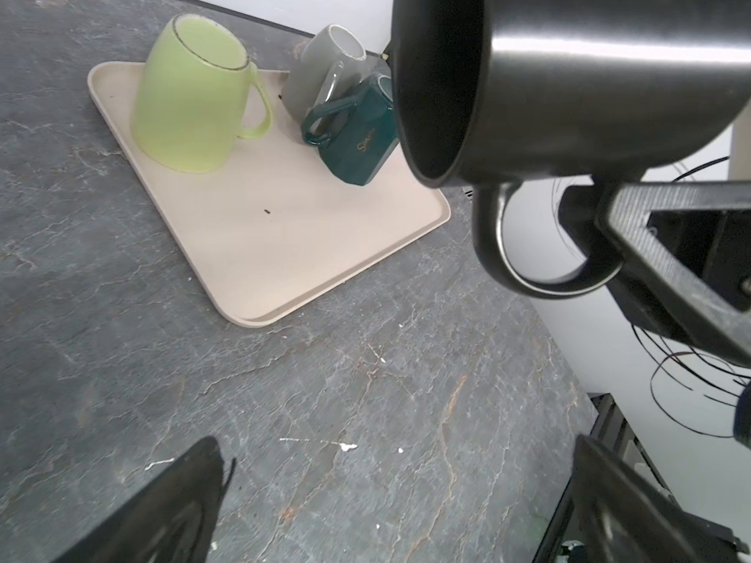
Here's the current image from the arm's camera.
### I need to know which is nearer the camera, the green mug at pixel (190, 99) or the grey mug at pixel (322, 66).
the green mug

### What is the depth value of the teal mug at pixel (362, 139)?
42.4 cm

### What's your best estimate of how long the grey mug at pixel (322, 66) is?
11.8 cm

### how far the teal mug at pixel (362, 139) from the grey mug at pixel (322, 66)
8.9 cm

